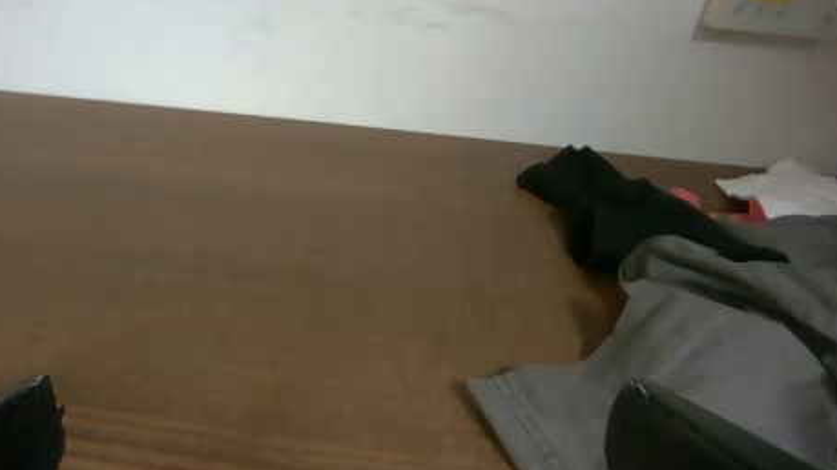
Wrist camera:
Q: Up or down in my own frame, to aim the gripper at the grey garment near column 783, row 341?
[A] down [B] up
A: A
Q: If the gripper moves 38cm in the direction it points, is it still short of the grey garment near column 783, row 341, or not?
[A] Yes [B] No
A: B
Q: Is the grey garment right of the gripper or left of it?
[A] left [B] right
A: B
